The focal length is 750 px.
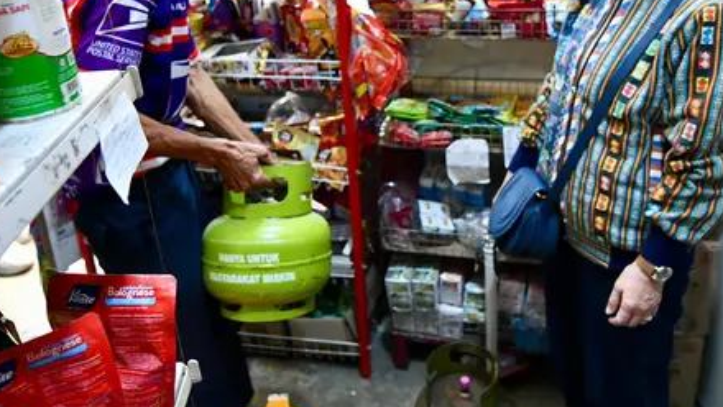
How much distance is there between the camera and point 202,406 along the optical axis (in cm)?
238

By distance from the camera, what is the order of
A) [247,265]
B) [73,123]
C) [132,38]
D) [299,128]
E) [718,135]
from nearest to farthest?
[73,123]
[718,135]
[132,38]
[247,265]
[299,128]

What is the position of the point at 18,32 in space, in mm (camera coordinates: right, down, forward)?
(-345, -173, 827)

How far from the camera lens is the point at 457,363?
2377mm

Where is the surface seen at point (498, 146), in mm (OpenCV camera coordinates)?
(444, -182, 2408)

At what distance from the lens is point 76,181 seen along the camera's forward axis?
6.45ft

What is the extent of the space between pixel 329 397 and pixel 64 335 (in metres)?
1.92

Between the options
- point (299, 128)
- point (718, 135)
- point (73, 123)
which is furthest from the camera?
point (299, 128)

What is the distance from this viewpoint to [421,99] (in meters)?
2.70

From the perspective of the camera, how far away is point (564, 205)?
1742mm

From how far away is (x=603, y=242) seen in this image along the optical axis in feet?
5.50

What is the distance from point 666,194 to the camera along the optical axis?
1.51 meters

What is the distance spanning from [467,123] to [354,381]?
3.45ft

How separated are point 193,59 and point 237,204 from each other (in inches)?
16.1

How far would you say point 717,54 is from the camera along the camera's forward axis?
1.43 metres

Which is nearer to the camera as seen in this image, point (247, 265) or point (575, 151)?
point (575, 151)

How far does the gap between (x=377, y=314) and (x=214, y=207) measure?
82cm

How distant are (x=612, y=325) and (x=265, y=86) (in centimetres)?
144

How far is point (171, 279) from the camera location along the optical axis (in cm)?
107

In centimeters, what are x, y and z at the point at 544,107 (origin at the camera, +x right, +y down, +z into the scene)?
(47, -25, 190)

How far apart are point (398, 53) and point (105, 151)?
1608mm

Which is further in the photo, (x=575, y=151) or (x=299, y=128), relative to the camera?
(x=299, y=128)

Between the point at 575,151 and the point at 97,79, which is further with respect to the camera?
the point at 575,151
